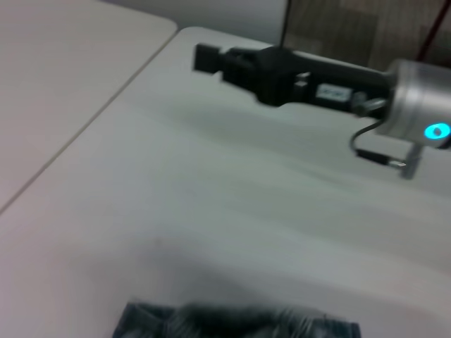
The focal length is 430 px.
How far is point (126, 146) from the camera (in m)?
0.469
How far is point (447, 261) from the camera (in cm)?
39.3
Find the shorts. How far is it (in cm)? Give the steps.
Position in the image: (232, 320)
Edges: (120, 320), (340, 320)
Size in pixels = 340 - 120 = 220 px
True size ≈ 17.3 cm
Distance = focal length × true size / size in pixels = 430 × 17.3 / 220 = 33.8 cm
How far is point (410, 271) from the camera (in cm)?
38.3
